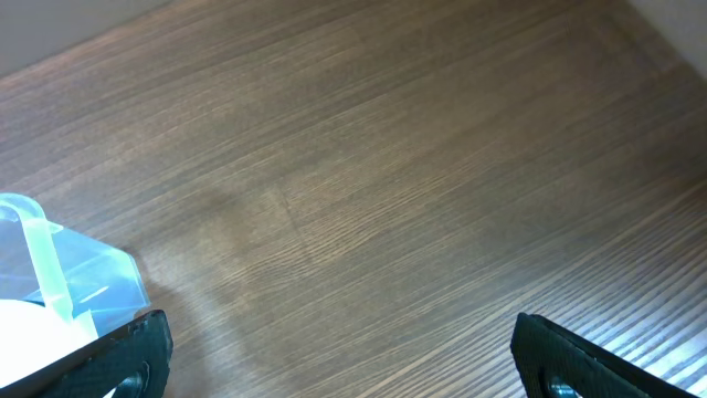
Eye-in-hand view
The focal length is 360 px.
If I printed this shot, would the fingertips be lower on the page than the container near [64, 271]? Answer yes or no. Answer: Yes.
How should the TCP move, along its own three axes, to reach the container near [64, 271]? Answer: Left: 203 millimetres, down: 81 millimetres and forward: 134 millimetres.
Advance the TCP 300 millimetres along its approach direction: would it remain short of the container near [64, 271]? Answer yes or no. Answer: No.
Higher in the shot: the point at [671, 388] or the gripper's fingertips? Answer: The gripper's fingertips.
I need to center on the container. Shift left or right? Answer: left
